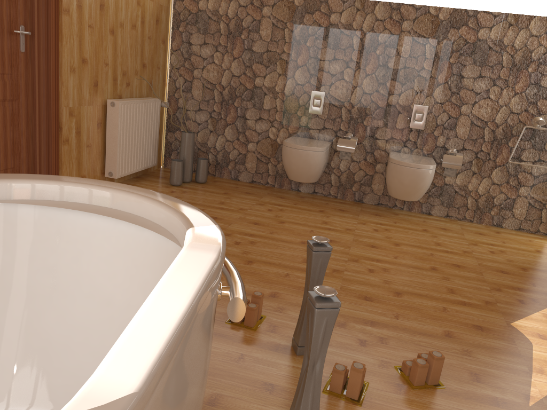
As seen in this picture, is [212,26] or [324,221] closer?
[324,221]

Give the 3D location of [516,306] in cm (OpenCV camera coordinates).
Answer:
(131, 55, 256)

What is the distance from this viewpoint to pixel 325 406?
5.24 ft

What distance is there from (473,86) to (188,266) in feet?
11.9

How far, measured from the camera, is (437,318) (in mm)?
2312

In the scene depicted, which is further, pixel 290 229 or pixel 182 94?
pixel 182 94

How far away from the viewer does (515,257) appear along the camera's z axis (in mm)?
3379

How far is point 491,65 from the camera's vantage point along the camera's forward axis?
379 centimetres

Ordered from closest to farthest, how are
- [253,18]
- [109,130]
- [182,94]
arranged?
1. [109,130]
2. [253,18]
3. [182,94]

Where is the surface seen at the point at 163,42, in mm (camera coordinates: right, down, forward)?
(-1000, -1474, 4293)

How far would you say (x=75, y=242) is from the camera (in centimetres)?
134

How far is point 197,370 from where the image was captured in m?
0.96

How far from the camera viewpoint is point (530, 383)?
1881 mm

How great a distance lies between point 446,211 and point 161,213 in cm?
343

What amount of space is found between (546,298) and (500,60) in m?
2.00

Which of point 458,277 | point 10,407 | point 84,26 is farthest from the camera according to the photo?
point 84,26

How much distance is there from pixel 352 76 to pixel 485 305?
2297mm

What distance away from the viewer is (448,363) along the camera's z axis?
76.4 inches

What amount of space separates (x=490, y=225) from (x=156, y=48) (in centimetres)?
330

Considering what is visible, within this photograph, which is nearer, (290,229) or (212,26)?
(290,229)

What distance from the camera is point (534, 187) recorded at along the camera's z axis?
3.94 m

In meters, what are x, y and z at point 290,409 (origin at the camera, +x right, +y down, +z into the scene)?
(0.05, 0.64, 1.48)

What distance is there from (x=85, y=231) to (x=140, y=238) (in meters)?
0.18
